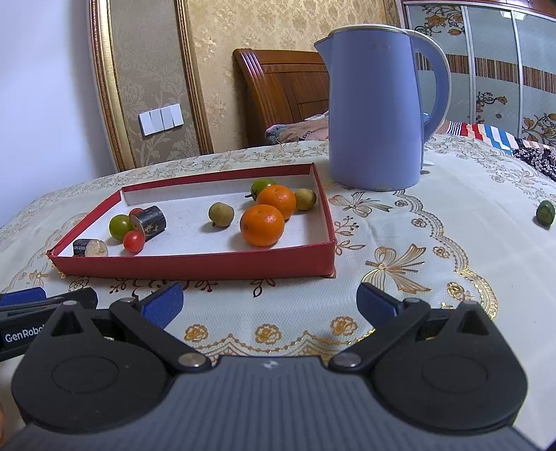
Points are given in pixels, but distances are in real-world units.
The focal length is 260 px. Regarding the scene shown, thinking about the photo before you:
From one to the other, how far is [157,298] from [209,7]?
1.338 meters

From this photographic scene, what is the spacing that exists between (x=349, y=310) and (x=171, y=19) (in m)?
1.178

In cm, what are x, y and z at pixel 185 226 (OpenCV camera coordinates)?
(-11.6, 0.2, 32.0)

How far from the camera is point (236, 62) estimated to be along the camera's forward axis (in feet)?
3.608

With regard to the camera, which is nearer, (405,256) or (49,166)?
(405,256)

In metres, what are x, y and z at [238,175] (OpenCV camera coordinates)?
(-0.058, -0.072, 0.378)

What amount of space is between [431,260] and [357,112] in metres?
0.217

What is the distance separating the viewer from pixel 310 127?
112.6 cm

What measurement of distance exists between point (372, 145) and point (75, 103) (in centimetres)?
103.4

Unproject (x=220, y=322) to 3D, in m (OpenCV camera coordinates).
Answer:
(-0.044, 0.074, 0.189)

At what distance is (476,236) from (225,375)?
29.3 centimetres

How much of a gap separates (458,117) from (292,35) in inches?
103.49

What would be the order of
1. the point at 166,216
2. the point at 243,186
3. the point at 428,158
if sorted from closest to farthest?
1. the point at 166,216
2. the point at 243,186
3. the point at 428,158

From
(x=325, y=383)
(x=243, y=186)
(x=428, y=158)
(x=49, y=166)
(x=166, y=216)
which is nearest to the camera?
(x=325, y=383)

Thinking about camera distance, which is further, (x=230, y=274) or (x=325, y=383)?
(x=230, y=274)

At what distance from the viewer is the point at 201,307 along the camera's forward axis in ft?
0.672

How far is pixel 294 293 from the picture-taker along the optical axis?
209 millimetres

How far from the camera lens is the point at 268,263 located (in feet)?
0.696

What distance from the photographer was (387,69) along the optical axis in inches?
11.07

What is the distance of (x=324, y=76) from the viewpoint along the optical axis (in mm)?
1427

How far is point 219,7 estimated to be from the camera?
922 millimetres

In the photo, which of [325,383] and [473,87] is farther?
[473,87]

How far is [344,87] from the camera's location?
32.0 cm
